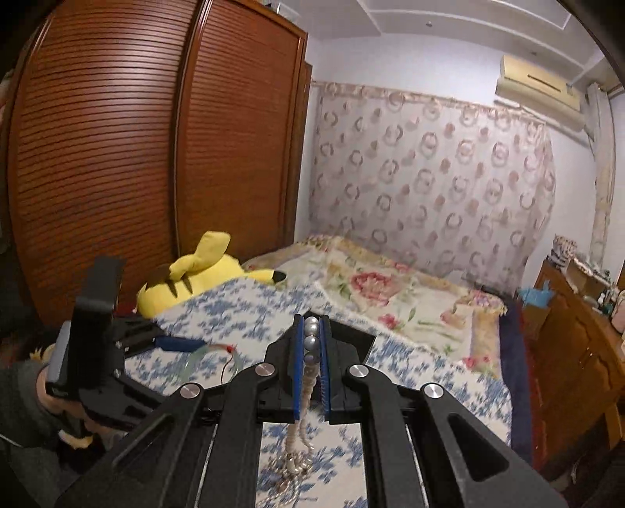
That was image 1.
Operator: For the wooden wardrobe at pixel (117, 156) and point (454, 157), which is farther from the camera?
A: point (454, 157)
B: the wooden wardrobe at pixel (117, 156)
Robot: A: point (454, 157)
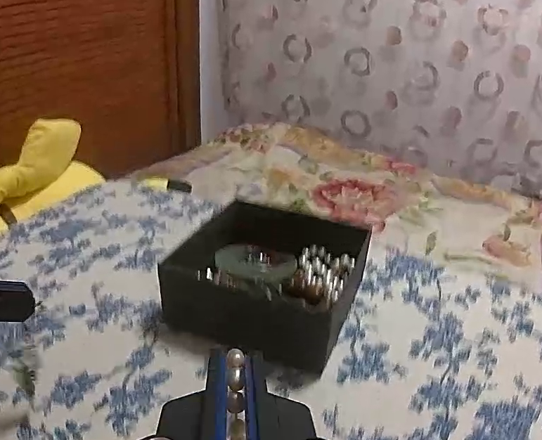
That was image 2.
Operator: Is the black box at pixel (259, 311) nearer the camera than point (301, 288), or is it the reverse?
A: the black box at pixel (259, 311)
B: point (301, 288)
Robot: A: the black box at pixel (259, 311)
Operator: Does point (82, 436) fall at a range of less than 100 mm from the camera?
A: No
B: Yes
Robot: A: No
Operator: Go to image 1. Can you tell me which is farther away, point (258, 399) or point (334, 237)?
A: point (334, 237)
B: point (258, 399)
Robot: A: point (334, 237)
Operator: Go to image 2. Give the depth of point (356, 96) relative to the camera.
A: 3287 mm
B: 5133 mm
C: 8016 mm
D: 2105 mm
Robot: D: 2105 mm
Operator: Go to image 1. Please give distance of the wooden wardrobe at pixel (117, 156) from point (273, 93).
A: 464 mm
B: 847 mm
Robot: B: 847 mm
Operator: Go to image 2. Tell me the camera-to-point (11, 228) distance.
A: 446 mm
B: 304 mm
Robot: A: 446 mm
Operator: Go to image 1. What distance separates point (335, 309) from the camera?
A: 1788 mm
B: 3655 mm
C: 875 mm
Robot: C: 875 mm
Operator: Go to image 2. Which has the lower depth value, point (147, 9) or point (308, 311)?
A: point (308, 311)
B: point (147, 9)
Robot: A: point (308, 311)
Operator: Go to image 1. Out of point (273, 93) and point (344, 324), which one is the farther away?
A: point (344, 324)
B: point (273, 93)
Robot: B: point (273, 93)
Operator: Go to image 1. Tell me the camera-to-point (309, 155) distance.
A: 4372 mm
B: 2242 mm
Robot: B: 2242 mm
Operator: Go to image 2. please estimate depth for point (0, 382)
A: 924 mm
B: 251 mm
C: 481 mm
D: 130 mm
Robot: B: 251 mm
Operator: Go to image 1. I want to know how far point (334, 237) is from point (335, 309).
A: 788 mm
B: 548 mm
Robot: A: 788 mm
